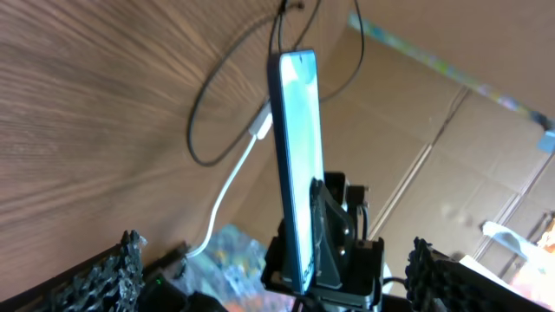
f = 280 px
<question>how about the surface at (432, 170), is it farther than 40cm from the camera</question>
<answer>Yes</answer>
<question>Does the camera see the surface at (56, 230) from a shorter distance than the surface at (472, 51)?</question>
<answer>Yes</answer>
<question>How much distance lies between the surface at (396, 243) and the surface at (212, 214), point to point? Tell me briefly.</question>
<answer>The surface at (396, 243) and the surface at (212, 214) sit about 63.9cm from each other.</answer>
<question>distance from camera to the surface at (396, 243)? Tell me briefly.</question>
<answer>Seen from the camera, the surface at (396, 243) lies at a depth of 94.8cm.</answer>
<question>Estimate the camera's range to the surface at (269, 43). Tell me briefly.</question>
<answer>From the lens, the surface at (269, 43) is about 44.2cm away.</answer>
